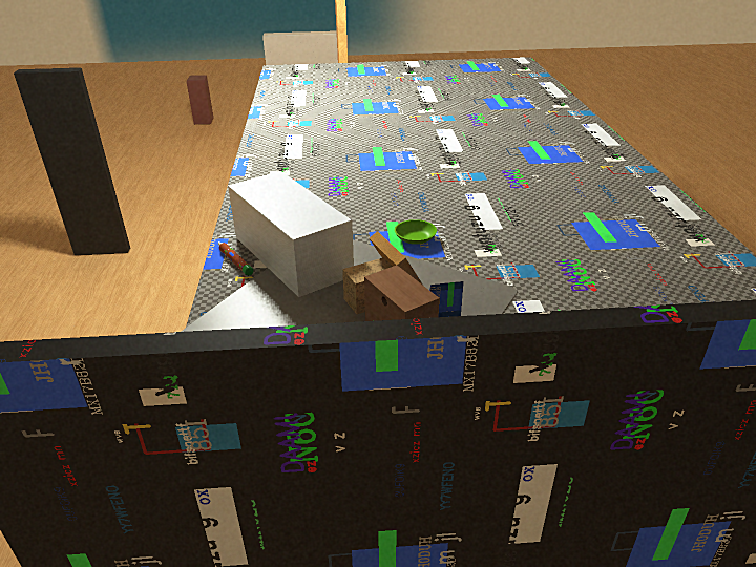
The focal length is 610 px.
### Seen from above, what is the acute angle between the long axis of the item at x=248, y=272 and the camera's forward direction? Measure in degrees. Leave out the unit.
36

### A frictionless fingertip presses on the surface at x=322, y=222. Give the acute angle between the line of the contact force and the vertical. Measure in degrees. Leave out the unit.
0

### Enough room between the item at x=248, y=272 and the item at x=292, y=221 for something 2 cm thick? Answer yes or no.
Yes.

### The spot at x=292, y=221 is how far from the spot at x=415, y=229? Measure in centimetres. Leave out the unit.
28

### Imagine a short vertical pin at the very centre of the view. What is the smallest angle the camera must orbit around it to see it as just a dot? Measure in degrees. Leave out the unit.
56

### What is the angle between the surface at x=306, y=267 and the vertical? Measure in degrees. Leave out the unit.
0

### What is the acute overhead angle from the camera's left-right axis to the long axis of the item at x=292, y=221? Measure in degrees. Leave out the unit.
55

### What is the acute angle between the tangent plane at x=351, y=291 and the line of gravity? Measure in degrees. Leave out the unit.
0

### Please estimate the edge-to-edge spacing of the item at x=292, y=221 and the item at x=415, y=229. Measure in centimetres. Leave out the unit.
13

